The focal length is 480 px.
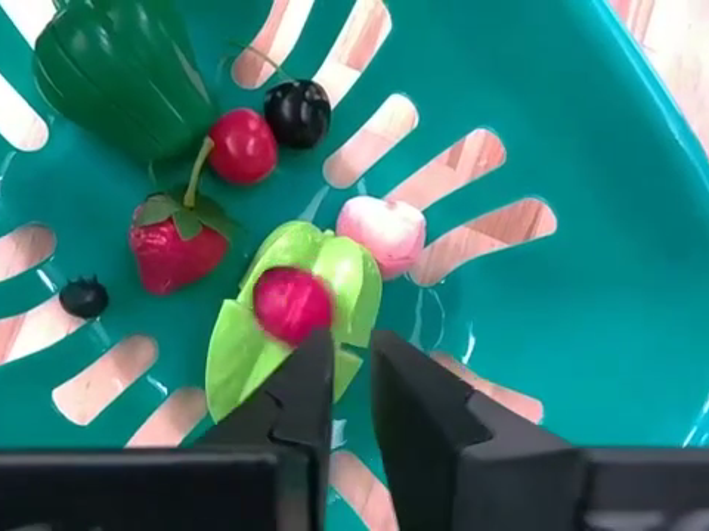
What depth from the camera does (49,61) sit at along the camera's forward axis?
131mm

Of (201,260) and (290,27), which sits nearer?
(201,260)

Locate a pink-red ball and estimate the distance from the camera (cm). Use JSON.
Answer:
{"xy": [293, 301], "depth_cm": 13.8}

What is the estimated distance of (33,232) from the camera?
0.511ft

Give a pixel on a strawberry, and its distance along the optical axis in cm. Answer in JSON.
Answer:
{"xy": [176, 251], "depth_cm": 14.5}

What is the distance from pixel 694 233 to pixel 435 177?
0.278 feet

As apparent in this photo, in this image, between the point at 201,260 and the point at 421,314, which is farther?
the point at 421,314

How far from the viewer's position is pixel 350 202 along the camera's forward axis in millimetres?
173

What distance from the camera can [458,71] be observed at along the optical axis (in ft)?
0.461

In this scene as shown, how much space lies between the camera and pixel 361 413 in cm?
18.3

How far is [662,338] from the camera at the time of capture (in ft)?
0.432

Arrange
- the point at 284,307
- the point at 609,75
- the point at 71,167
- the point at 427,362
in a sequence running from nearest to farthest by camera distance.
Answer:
the point at 427,362 < the point at 609,75 < the point at 284,307 < the point at 71,167

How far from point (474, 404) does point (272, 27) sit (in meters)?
0.163

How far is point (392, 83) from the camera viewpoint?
0.525 feet

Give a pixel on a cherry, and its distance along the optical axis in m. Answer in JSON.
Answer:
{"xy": [241, 146], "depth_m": 0.161}

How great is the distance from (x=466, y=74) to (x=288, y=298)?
8.2cm

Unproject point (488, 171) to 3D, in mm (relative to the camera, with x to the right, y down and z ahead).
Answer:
(43, -30, 159)

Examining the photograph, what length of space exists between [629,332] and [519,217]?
81 millimetres

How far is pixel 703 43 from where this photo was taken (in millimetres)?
255

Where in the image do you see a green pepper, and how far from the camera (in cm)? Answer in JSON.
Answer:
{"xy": [121, 67], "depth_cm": 13.3}

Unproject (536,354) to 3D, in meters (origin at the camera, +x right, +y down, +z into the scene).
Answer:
(0.062, 0.031, 0.169)
